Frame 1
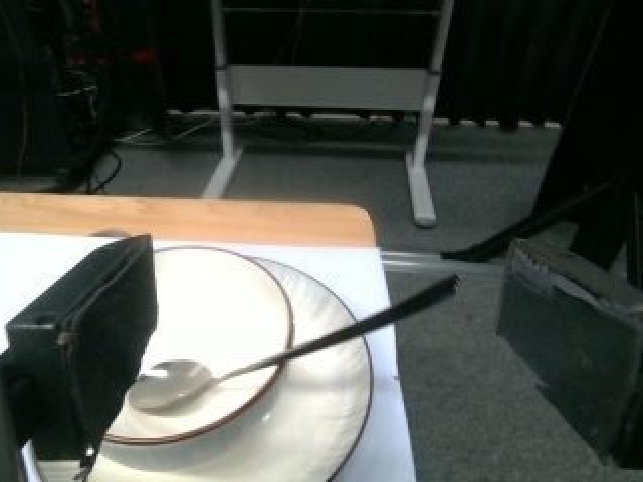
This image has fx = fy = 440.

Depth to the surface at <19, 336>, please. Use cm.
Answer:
I'd estimate 5.7 cm.
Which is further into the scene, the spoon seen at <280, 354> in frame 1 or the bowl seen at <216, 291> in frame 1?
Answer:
The bowl is more distant.
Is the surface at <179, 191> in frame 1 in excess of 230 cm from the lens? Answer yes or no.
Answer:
No
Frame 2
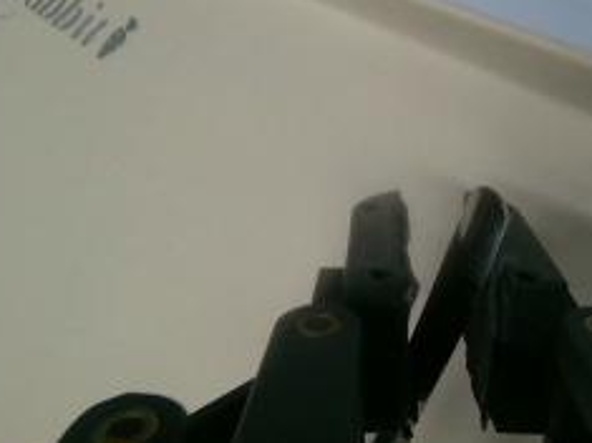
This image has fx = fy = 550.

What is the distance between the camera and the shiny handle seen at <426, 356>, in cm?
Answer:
7.9 cm from the camera.
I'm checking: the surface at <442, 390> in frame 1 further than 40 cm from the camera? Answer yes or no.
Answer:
Yes
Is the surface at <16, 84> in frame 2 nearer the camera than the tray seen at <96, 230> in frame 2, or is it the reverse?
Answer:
The tray seen at <96, 230> in frame 2, it seems.
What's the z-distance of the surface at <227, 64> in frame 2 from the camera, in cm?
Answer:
That's 17.7 cm.
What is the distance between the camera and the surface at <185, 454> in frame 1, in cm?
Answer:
16.8 cm.
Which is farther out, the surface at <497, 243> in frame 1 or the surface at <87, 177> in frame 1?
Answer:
I think the surface at <87, 177> in frame 1.
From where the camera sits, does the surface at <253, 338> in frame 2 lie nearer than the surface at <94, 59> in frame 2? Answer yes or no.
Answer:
Yes
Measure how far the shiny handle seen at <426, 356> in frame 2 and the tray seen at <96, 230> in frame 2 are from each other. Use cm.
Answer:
Roughly 13.9 cm.
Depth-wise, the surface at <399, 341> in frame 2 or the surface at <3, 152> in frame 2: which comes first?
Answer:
Looks like the surface at <399, 341> in frame 2.
